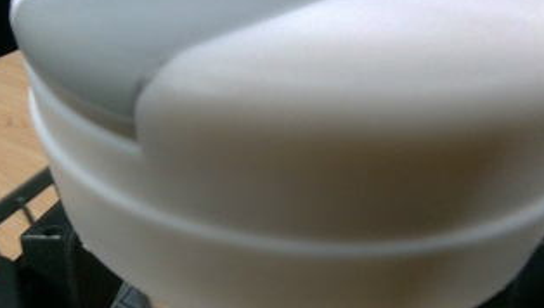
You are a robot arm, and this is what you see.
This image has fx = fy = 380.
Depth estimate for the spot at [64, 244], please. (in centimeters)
The z-distance from the camera to the spot at [64, 244] is 6.5 cm.
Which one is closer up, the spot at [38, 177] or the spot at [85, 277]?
For the spot at [38, 177] versus the spot at [85, 277], closer to the camera is the spot at [85, 277].
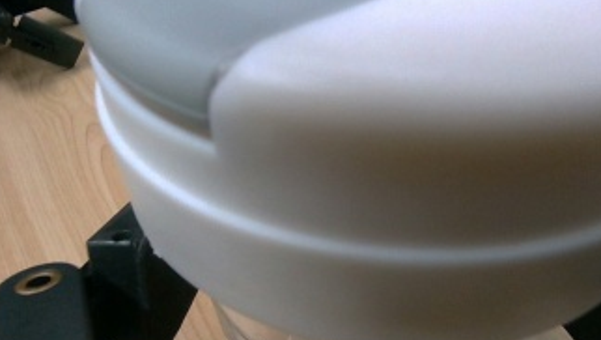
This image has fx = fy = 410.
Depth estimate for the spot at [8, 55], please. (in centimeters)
The z-distance from the camera to the spot at [8, 55] is 34.0 cm.
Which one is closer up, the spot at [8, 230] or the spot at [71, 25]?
For the spot at [8, 230] versus the spot at [71, 25], closer to the camera is the spot at [8, 230].
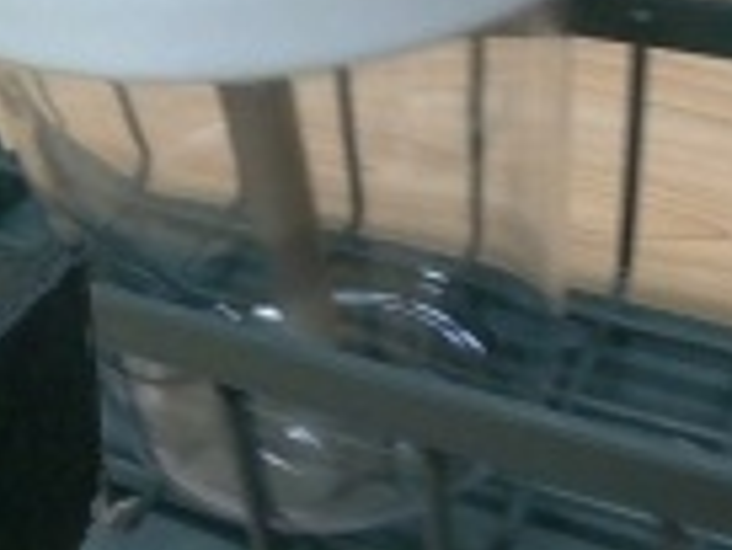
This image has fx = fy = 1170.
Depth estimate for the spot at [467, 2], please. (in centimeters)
The z-distance from the camera to the spot at [467, 2] is 10.9 cm.
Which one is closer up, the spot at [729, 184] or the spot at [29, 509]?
For the spot at [729, 184] versus the spot at [29, 509], closer to the camera is the spot at [29, 509].
